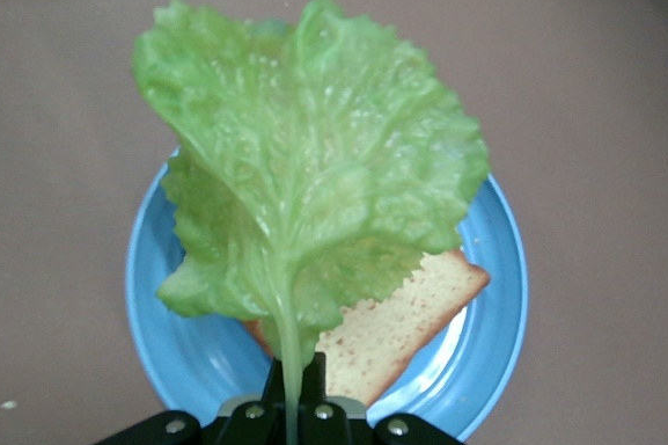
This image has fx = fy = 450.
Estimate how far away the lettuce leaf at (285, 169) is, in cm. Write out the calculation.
Physical size ≈ 10.9 cm
Edge pixels: (150, 28), (398, 286)
Apparent size = √((398 - 150)² + (286 - 28)²) = 358 px
Distance = focal length · physical size / apparent size = 450 · 10.9 / 358 = 13.7 cm
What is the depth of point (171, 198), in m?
0.156
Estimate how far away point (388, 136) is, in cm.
13.1
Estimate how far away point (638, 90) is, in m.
0.326
